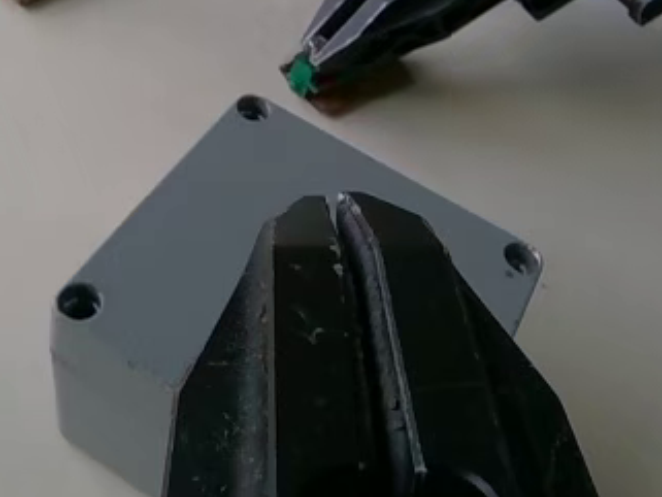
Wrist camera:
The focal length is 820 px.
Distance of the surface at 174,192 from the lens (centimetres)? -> Roughly 16.8 cm.
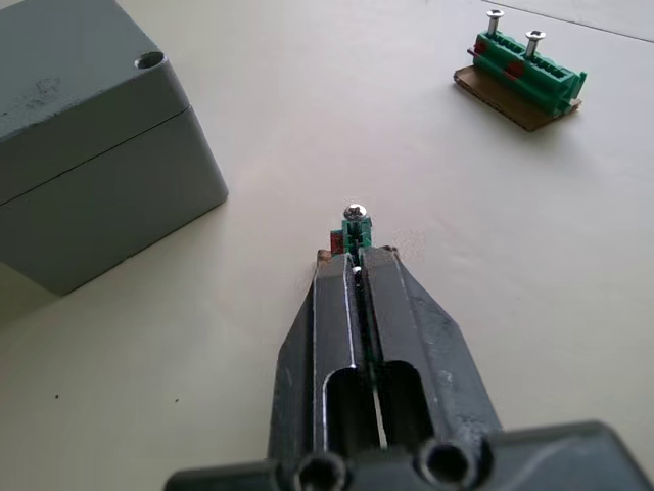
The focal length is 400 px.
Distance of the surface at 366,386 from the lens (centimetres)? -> Roughly 6.7 cm.
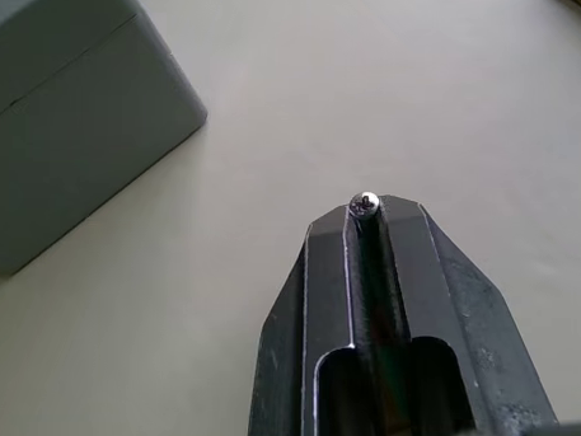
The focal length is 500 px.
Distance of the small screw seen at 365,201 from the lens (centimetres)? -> Roughly 10.6 cm.
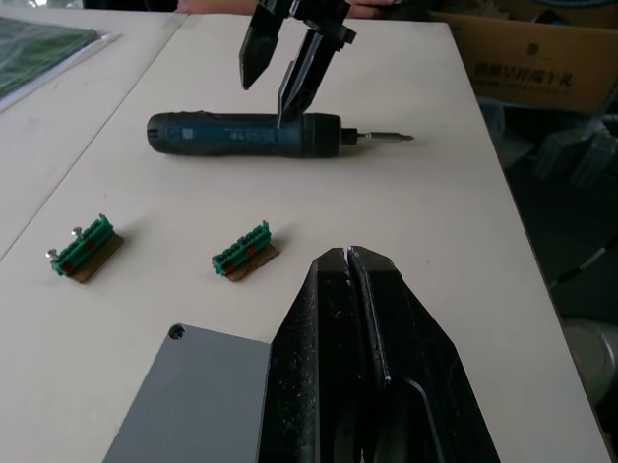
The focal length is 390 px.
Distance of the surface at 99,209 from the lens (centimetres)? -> Roughly 31.3 cm.
